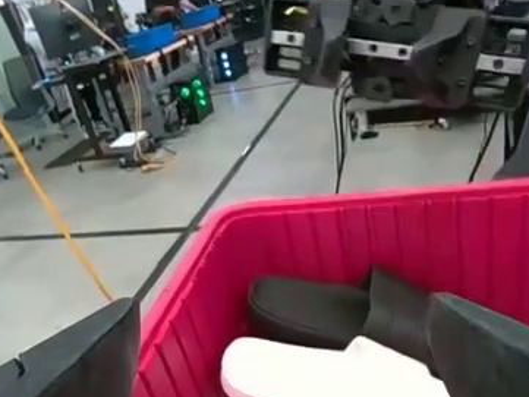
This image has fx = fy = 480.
Q1. From the camera's perspective on the wrist, up or down to point at the pink slide at (295, 383)?
A1. down

Q2. how far from the black slide at (314, 315) are the gripper tips right now
Report lengths in centimetres.
A2. 42.9 cm

Q3. The pink slide at (295, 383): how far in front of the fingers, along the direction the hand points, in centimetres?
A3. 27.1 cm

Q4. Would the gripper have to move left or right to meet the pink slide at (295, 383)?
A4. right

